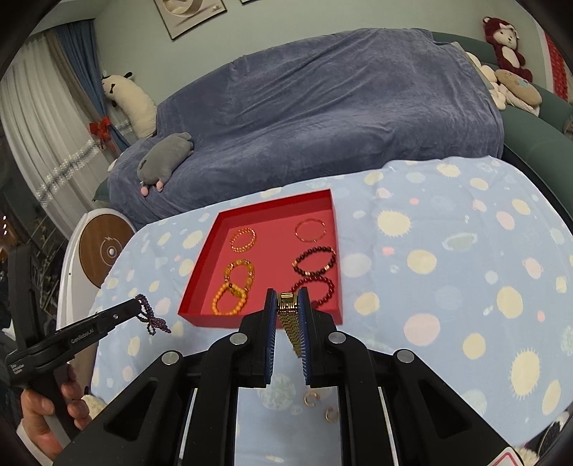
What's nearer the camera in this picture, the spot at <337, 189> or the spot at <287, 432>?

spot at <287, 432>

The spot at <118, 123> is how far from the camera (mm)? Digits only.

1355

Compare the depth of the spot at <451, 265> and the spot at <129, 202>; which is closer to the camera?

spot at <451, 265>

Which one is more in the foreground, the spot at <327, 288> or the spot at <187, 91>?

spot at <327, 288>

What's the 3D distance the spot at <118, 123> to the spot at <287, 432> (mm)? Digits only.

2314

